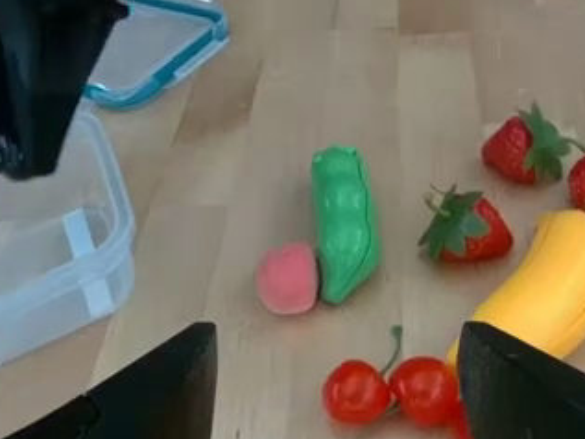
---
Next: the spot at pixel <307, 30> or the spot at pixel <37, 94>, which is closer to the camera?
Weighing the spot at pixel <307, 30> against the spot at pixel <37, 94> for camera distance, the nearer is the spot at pixel <37, 94>.
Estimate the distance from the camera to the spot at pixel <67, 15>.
The estimated depth of the spot at pixel <67, 15> from the camera is 23.6 cm.
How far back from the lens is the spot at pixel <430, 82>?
The camera sees the spot at pixel <430, 82> at a depth of 37.9 cm.
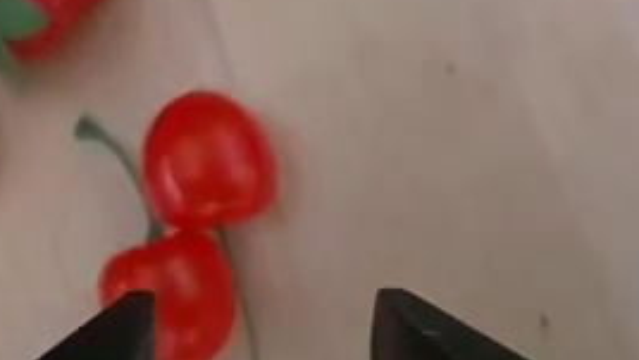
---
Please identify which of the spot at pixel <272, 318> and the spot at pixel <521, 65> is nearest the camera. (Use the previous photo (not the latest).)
Between the spot at pixel <272, 318> and the spot at pixel <521, 65>, the one that comes first in depth is the spot at pixel <272, 318>.
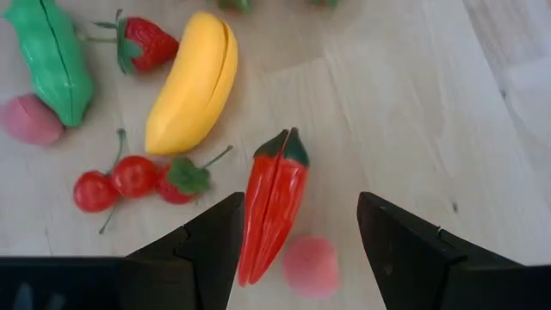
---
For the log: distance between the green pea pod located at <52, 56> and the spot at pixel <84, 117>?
The straight-line distance between the green pea pod located at <52, 56> and the spot at pixel <84, 117> is 4.0 cm.
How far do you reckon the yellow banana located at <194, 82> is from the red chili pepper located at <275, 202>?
The distance separating the yellow banana located at <194, 82> and the red chili pepper located at <275, 202> is roughly 7.8 cm.
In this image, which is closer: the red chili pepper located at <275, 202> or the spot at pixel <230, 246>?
Depth-wise, of the red chili pepper located at <275, 202> and the spot at pixel <230, 246>, the nearer is the spot at pixel <230, 246>.
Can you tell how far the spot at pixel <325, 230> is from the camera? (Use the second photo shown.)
The spot at pixel <325, 230> lies at roughly 14.4 cm from the camera.
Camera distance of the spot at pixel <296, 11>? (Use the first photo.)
In camera coordinates, the spot at pixel <296, 11> has a depth of 46.6 cm.
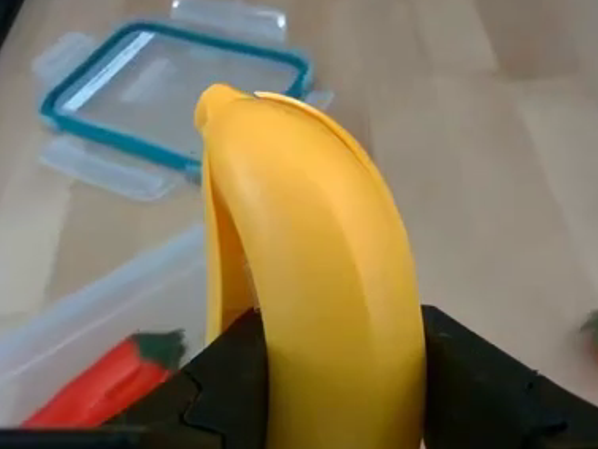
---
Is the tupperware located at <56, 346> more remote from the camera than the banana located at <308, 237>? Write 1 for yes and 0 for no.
1
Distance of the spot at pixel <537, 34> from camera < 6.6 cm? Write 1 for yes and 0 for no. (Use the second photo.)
0
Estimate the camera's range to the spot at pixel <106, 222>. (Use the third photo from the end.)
The spot at pixel <106, 222> sits 14.9 cm from the camera.
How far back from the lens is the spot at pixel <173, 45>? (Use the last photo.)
The scene depth at the spot at pixel <173, 45> is 38.9 cm.
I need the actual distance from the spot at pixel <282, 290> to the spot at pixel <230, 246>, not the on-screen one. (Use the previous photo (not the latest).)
The 3D distance between the spot at pixel <282, 290> and the spot at pixel <230, 246> comes to 9.7 cm.
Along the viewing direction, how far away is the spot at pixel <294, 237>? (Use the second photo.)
The estimated depth of the spot at pixel <294, 237> from the camera is 14.4 cm.
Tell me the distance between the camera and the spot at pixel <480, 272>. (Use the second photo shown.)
The range from the camera to the spot at pixel <480, 272> is 14.0 cm.
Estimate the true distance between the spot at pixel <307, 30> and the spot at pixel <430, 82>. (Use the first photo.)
Taking depth into account, the spot at pixel <307, 30> and the spot at pixel <430, 82> are 11.3 cm apart.
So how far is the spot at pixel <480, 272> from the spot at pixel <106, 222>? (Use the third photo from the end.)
Going straight from the spot at pixel <480, 272> to the spot at pixel <106, 222> covers 7.1 cm.
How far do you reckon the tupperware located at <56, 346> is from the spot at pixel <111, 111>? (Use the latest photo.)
distance from the tupperware located at <56, 346> to the spot at pixel <111, 111> is roughly 16.9 cm
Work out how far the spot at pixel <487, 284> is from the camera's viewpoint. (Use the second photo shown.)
The camera sees the spot at pixel <487, 284> at a depth of 13.9 cm.
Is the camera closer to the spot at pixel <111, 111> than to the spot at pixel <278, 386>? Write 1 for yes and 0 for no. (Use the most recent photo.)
0
